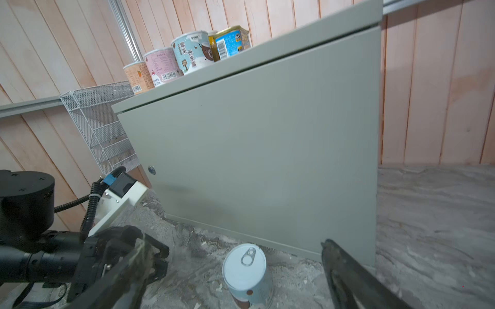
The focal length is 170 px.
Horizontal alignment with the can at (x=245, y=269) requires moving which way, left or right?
right
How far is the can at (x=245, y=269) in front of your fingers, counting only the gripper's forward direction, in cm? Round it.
11 centimeters
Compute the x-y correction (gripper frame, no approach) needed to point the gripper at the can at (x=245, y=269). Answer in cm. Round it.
2 centimeters to the right, 20 centimeters down
